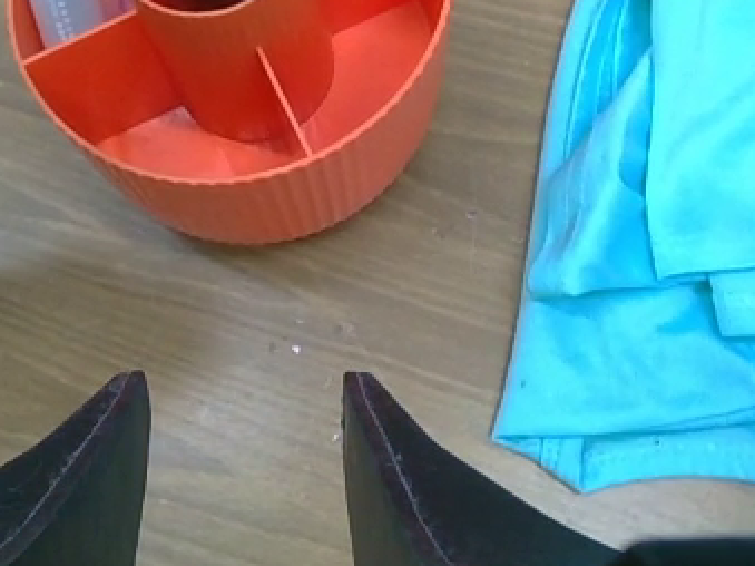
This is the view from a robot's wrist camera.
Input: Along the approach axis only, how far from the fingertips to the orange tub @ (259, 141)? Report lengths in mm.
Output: approximately 183 mm
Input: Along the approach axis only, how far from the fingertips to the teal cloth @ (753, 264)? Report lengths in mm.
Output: approximately 122 mm
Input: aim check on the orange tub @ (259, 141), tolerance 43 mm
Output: no
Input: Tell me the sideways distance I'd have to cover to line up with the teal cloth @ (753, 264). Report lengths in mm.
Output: right by 178 mm
